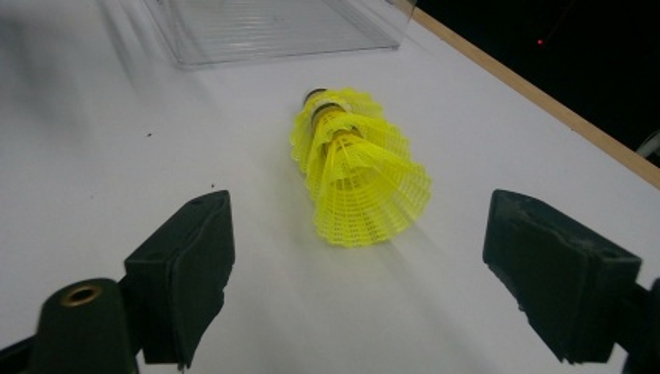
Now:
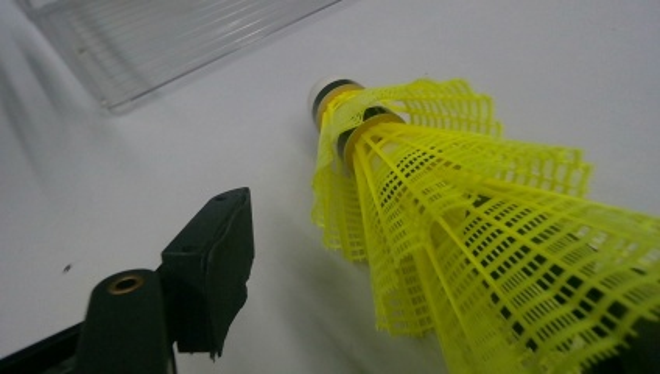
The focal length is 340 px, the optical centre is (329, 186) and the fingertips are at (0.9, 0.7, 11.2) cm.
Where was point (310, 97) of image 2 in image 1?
[305, 94]
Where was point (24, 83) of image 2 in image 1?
[126, 32]
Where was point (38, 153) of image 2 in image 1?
[135, 79]
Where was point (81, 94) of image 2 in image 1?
[161, 50]
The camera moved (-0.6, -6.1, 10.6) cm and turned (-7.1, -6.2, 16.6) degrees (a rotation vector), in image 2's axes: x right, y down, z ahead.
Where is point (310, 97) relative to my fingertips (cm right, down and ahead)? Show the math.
Same point in image 1: (305, 94)
Lens distortion: small
Corrected for the turn = (305, 94) rotated by (7.1, 6.2, -16.6) degrees = (309, 54)
Parallax in y = 54 - 97 = -43 px
Pixels from centre = 54 - 186 = -132 px
Depth = (focal length * move down - pixels from centre * move ahead) / parallax = (340 * (-6.1) - (-132) * 10.6) / (-43) = (-2074 - (-1399.2)) / (-43) = -674.8 / (-43) = 15.7 cm
Right of the camera = (x - centre x) * depth / focal length = (310 - 329) * 15.7 / 340 = -0.9 cm
Down from the camera = (y - centre y) * depth / focal length = (97 - 186) * 15.7 / 340 = -4.1 cm
Offset = (right, down, depth) - fingertips = (-0.9, -4.1, 15.7) - (0.9, 0.7, 11.2) = (-1.8, -4.8, 4.5) cm
Would the fingertips close on that exact spot? no
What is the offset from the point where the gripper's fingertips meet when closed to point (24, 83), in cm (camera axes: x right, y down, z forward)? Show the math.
Same point in image 1: (126, 32)
Lens distortion: small
Corrected for the turn = (126, 32) rotated by (7.1, 6.2, -16.6) degrees = (123, 51)
Parallax in x = 123 - 24 = 99 px
Pixels from centre = 123 - 329 = -206 px
Depth = (focal length * move right - pixels from centre * move ahead) / parallax = (340 * (-0.6) - (-206) * 10.6) / 99 = (-204 - (-2183.6)) / 99 = 1979.6 / 99 = 20.0 cm
Right of the camera ≈ -18.1 cm
Down from the camera ≈ -6.1 cm
Offset = (right, down, depth) - fingertips = (-18.1, -6.1, 20.0) - (0.9, 0.7, 11.2) = (-19.0, -6.8, 8.8) cm
Would the fingertips close on that exact spot? no
